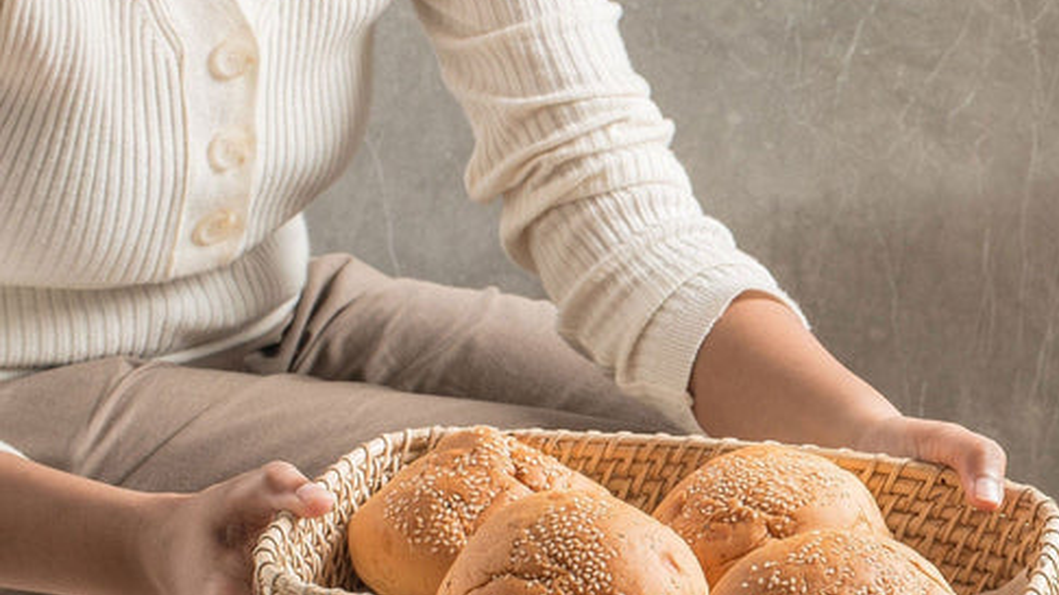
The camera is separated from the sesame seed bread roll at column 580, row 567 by 107.0 centimeters.
